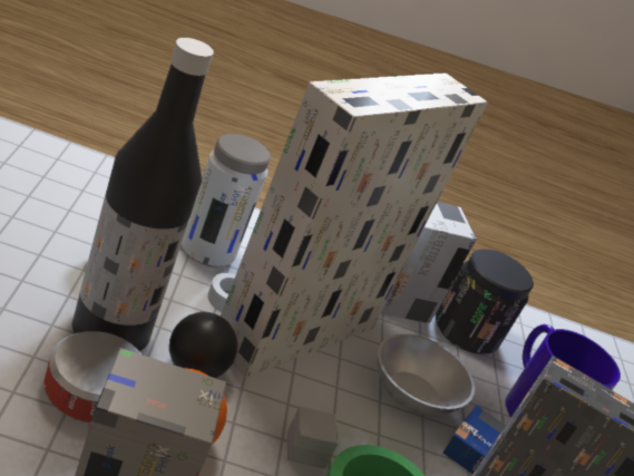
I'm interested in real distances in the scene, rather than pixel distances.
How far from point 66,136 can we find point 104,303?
1.741 metres

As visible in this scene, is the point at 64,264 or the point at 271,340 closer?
the point at 271,340

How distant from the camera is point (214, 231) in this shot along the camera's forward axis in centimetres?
93.3

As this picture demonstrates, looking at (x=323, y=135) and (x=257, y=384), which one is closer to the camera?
(x=323, y=135)

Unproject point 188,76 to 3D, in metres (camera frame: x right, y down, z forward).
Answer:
(-0.100, -0.127, 0.673)

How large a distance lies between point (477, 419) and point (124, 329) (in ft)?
1.189

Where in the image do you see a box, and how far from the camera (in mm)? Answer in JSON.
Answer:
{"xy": [344, 211], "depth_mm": 769}

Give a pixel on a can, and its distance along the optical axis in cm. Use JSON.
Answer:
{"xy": [81, 371], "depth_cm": 72.1}

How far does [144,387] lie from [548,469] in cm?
35.9

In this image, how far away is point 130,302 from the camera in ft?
2.510

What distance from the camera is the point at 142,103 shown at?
2717 millimetres

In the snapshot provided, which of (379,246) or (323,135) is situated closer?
(323,135)

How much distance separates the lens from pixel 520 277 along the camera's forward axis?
0.988m

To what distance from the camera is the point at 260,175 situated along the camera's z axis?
913 mm

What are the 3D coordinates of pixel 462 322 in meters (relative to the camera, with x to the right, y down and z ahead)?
(0.168, 0.097, 0.988)

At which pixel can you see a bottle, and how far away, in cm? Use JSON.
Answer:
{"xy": [146, 210], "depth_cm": 71.1}

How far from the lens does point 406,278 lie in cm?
98.2

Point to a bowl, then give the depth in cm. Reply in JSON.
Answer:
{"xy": [423, 375], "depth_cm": 93.2}

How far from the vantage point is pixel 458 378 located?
3.011 feet

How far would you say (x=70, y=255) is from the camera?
0.896 meters

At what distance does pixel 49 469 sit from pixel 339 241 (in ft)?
1.043
